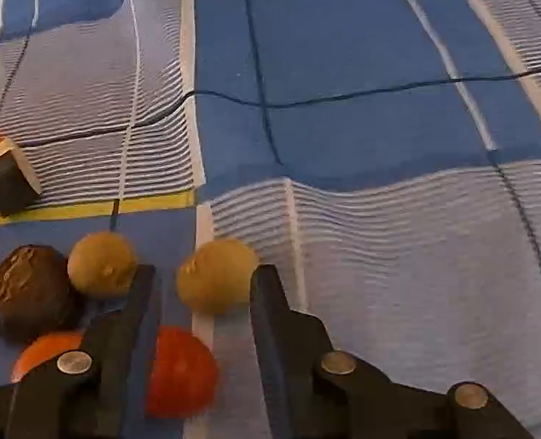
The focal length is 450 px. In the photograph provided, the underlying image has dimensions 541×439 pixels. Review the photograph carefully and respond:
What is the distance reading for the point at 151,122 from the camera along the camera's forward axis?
0.668ft

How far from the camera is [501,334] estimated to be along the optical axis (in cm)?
13.4

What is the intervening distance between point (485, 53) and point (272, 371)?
194 millimetres

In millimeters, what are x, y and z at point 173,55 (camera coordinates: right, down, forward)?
(-47, -81, 205)

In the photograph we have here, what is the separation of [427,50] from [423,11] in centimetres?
3.2

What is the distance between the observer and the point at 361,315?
0.141 metres

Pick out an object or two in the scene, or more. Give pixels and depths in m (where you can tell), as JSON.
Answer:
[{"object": "red tomato", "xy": [181, 371], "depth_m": 0.125}, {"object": "orange", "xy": [43, 353]}, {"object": "brownish round fruit", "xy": [217, 277], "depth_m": 0.144}]

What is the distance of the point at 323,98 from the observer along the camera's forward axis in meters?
0.199

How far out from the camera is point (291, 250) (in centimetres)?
15.2

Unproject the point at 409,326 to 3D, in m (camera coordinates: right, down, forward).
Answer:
(0.046, 0.036, 0.140)

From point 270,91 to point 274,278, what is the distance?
0.120 meters

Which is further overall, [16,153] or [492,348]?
[16,153]

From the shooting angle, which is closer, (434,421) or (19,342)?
(434,421)

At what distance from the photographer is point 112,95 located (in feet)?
0.722

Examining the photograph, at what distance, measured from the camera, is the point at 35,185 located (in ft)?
0.613

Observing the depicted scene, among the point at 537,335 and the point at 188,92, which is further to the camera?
the point at 188,92

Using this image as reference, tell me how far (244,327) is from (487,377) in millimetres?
84

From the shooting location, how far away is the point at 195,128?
18.4cm
